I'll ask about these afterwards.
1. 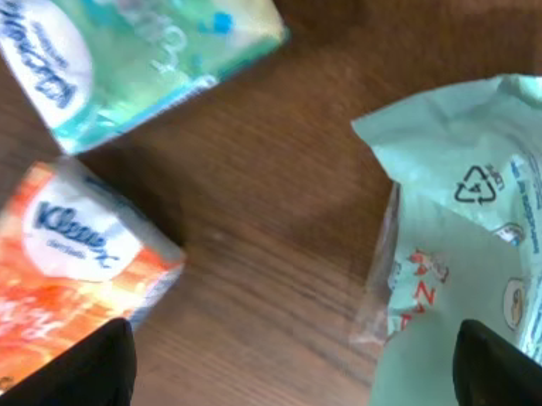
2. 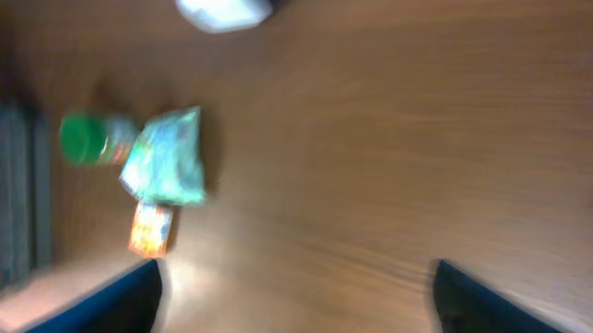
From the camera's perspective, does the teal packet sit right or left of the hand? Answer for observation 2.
left

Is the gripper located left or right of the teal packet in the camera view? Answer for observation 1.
right

